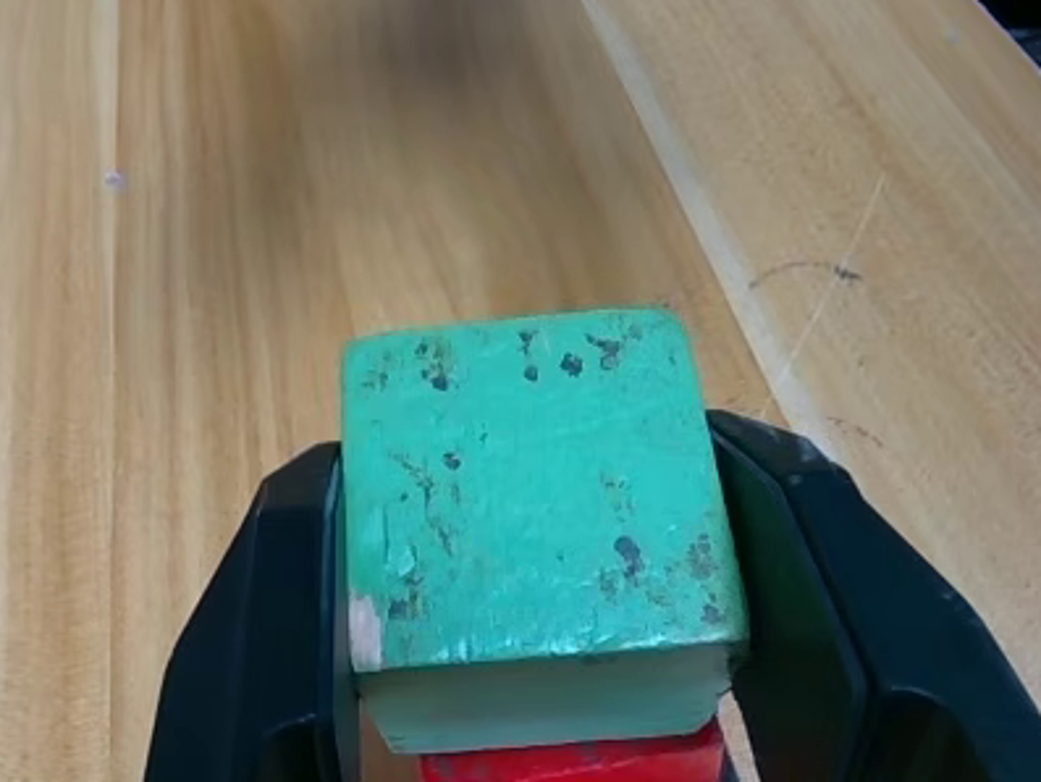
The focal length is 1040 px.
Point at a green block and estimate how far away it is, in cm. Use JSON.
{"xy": [541, 565], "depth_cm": 11.0}
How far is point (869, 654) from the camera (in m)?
0.086
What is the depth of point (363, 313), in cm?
24.4
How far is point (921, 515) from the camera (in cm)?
18.9
